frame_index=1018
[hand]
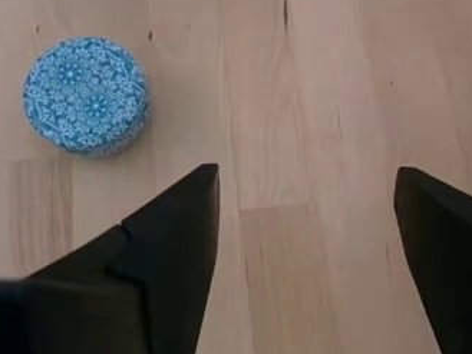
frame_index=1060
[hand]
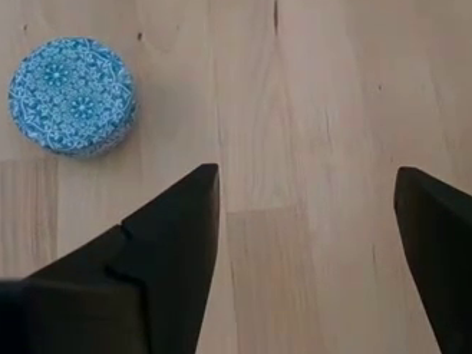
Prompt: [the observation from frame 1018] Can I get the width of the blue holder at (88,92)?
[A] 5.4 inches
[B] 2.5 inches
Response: [B] 2.5 inches

